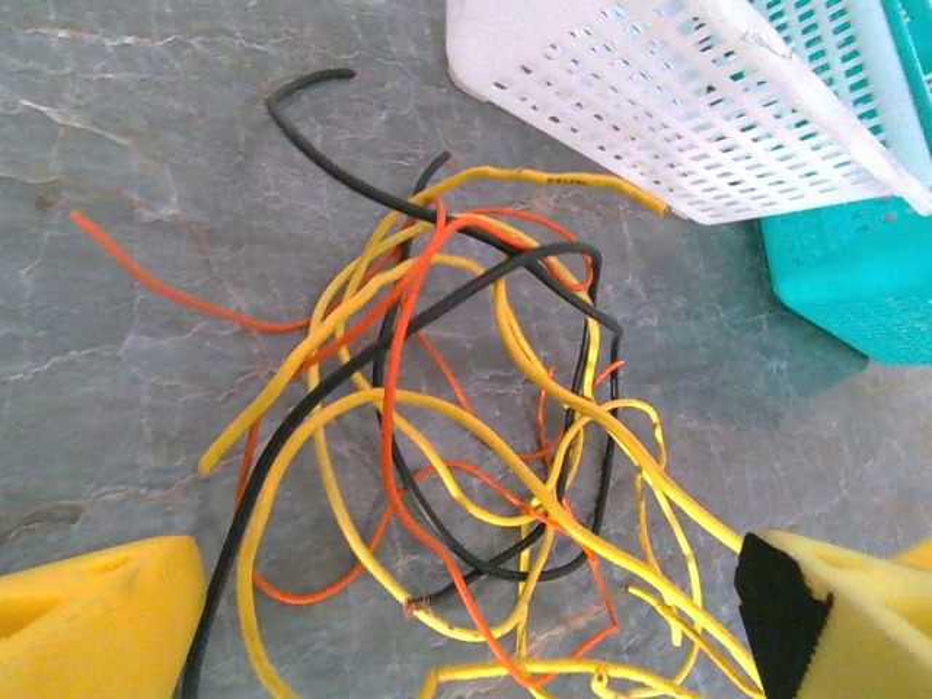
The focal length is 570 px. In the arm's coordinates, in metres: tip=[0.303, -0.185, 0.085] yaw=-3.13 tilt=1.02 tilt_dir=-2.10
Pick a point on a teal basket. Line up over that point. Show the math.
Teal basket: pixel (849, 262)
Spot straight below the gripper: (286, 567)
Offset right in the image: about 0.287 m
Offset up in the image: about 0.159 m
Image right, in the arm's axes = (cos(yaw), sin(yaw)) = (cos(-3.13), sin(-3.13)) = (-1.000, -0.012)
Image up, in the arm's axes = (-sin(yaw), cos(yaw)) = (0.012, -1.000)
Move = offset right * image right + offset up * image up = 0.287 * (-1.000, -0.012) + 0.159 * (0.012, -1.000) = (-0.285, -0.162) m
Goal = tip + move = (0.303, -0.185) + (-0.285, -0.162) = (0.018, -0.347) m
Distance to move = sqrt((-0.285)^2 + (-0.162)^2) = 0.328 m
Lined up before the move (within 0.02 m)? 0.328 >= 0.02, so no
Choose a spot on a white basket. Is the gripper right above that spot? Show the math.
White basket: pixel (685, 95)
Spot straight below the gripper: (286, 567)
Offset right in the image: about 0.105 m
Offset up in the image: about 0.163 m
Image right, in the arm's axes = (cos(yaw), sin(yaw)) = (cos(-3.13), sin(-3.13)) = (-1.000, -0.012)
Image up, in the arm's axes = (-sin(yaw), cos(yaw)) = (0.012, -1.000)
Move = offset right * image right + offset up * image up = 0.105 * (-1.000, -0.012) + 0.163 * (0.012, -1.000) = (-0.103, -0.164) m
Goal = tip + move = (0.303, -0.185) + (-0.103, -0.164) = (0.200, -0.349) m
Distance to move = sqrt((-0.103)^2 + (-0.164)^2) = 0.194 m
Lined up (within 0.02 m)? 0.194 >= 0.02, so no
